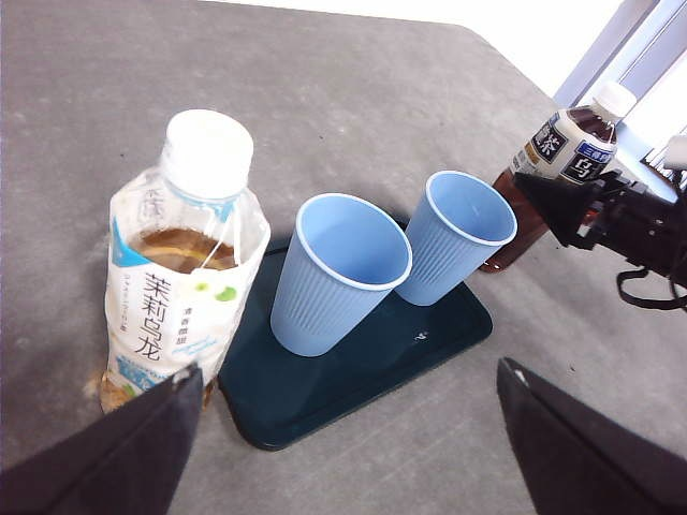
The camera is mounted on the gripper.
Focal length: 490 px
Starting from the current fingertip position, how should the arm move in the gripper frame to reach the white cap seen at (206, 156)?
(a) right: 5.2 cm / up: 4.5 cm / forward: 6.8 cm
(b) left: 5.2 cm / up: 4.5 cm / forward: 6.8 cm
(c) right: 5.2 cm / down: 4.5 cm / forward: 6.8 cm
(d) left: 5.2 cm / down: 4.5 cm / forward: 6.8 cm
-> b
What is the Euclidean distance from the gripper fingertips to the bottle seen at (189, 230)?
(a) 32.6 cm
(b) 5.2 cm
(c) 17.7 cm
(d) 9.6 cm
-> d
